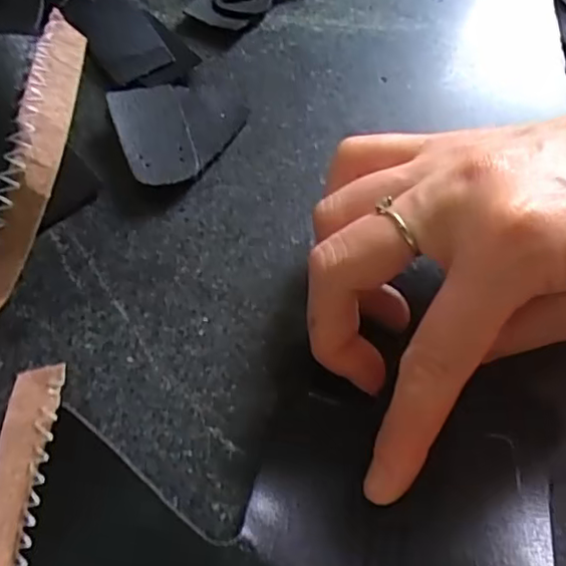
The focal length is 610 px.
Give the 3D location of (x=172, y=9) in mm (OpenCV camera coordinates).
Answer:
(-52, -128, 291)

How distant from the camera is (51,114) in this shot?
205 millimetres

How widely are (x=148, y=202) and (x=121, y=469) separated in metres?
0.107

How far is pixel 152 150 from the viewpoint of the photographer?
24.6 cm

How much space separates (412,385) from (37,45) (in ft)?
0.555

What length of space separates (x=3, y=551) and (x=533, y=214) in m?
0.180

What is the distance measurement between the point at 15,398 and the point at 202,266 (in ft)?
0.260

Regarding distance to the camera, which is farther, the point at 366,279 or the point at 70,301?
the point at 70,301

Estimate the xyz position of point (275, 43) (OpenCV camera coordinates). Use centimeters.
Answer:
(-0.3, -10.9, 28.4)

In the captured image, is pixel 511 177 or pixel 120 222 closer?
pixel 511 177

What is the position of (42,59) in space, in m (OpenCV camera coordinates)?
(-0.082, -0.076, 0.212)

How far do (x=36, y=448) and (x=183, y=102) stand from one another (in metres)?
0.149

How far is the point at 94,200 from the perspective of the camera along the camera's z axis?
24.5cm

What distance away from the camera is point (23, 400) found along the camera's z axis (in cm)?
19.9

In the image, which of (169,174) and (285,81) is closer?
(169,174)

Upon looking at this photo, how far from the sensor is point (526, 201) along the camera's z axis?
163 millimetres

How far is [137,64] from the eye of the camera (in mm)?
269

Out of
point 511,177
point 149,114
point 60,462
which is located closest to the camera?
point 511,177

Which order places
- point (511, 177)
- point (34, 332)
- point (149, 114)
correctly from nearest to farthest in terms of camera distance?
1. point (511, 177)
2. point (34, 332)
3. point (149, 114)

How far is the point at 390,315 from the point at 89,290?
0.362 ft

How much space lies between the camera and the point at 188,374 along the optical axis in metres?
0.214

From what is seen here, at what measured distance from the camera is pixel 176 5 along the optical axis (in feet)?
0.956

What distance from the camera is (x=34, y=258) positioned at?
23.1cm
